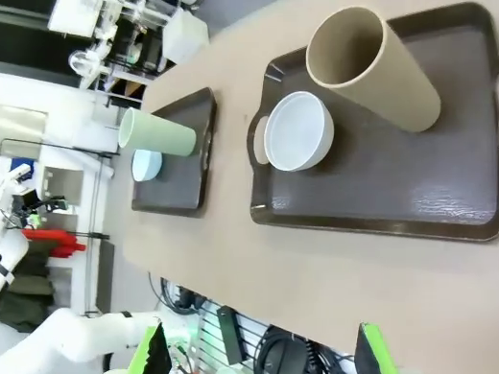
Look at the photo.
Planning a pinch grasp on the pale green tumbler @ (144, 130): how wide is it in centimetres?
7.2 cm
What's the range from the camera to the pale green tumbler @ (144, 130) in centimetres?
66.5 cm
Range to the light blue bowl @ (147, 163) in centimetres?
84.5 cm
